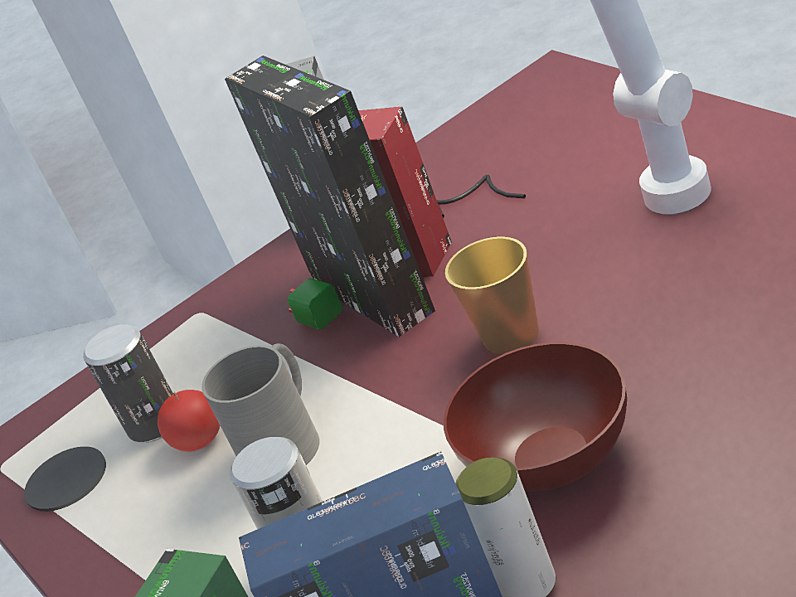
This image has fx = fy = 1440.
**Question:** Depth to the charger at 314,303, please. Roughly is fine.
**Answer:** Around 1.6 m.

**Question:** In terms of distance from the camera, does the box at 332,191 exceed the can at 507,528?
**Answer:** yes

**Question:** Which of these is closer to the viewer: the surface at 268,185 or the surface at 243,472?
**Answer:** It's the surface at 243,472.

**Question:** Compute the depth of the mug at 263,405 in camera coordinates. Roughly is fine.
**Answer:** Depth: 1.4 m.

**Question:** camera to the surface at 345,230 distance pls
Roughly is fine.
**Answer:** Estimated at 1.5 m.

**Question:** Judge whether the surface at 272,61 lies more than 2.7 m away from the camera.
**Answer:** no

